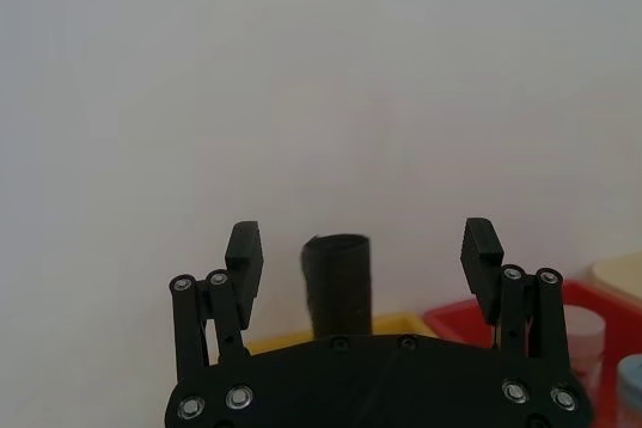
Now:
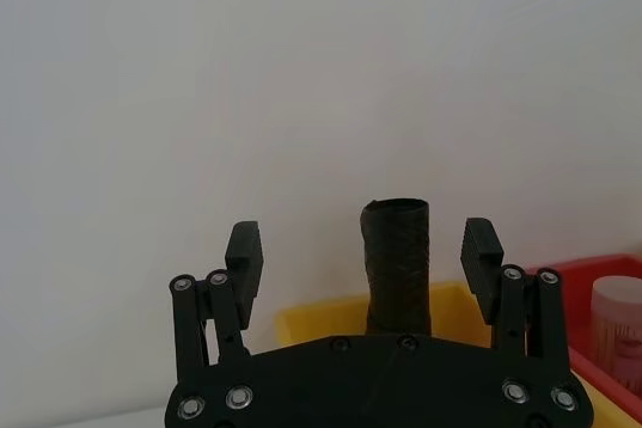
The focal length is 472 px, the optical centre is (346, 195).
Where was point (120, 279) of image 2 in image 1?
[43, 322]
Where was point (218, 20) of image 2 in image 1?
[152, 50]
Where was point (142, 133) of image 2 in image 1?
[69, 167]
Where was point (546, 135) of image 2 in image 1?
[492, 165]
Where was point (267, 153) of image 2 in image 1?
[205, 187]
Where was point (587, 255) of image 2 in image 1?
hidden
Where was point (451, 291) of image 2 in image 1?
[397, 323]
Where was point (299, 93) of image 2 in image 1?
[239, 125]
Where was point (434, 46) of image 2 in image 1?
[378, 77]
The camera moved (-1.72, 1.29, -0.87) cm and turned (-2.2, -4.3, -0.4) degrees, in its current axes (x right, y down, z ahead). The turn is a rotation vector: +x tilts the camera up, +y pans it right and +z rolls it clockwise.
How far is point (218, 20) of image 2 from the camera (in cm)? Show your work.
In image 1: (152, 50)
Lens distortion: small
With the camera's turn undone = (152, 50) rotated by (2.2, 4.3, 0.4) degrees = (191, 33)
Shift in x = 191 - 218 = -27 px
Pixels from centre = 191 - 346 = -155 px
Depth = (focal length × move right - pixels from centre × move ahead) / shift = (472 × (-1.72) - (-155) × (-0.87)) / (-27) = (-811.84 - 134.85) / (-27) = -946.69 / (-27) = 35.1 cm
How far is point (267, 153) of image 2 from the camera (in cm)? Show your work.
In image 1: (205, 187)
Lens distortion: small
With the camera's turn undone = (205, 187) rotated by (2.2, 4.3, 0.4) degrees = (243, 168)
Shift in x = 243 - 267 = -24 px
Pixels from centre = 243 - 346 = -103 px
Depth = (focal length × move right - pixels from centre × move ahead) / shift = (472 × (-1.72) - (-103) × (-0.87)) / (-24) = (-811.84 - 89.61) / (-24) = -901.45 / (-24) = 37.6 cm
